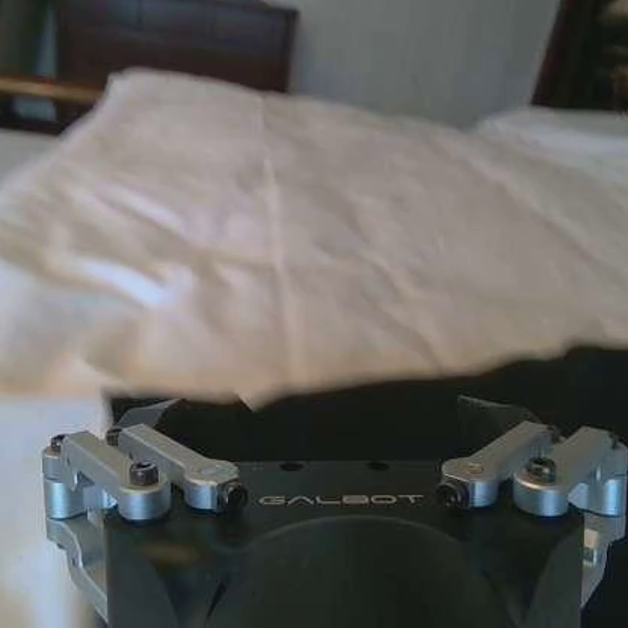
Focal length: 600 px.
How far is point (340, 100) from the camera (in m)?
3.570
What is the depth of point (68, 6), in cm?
280.7
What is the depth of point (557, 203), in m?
0.861
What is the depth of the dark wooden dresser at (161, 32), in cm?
290.6
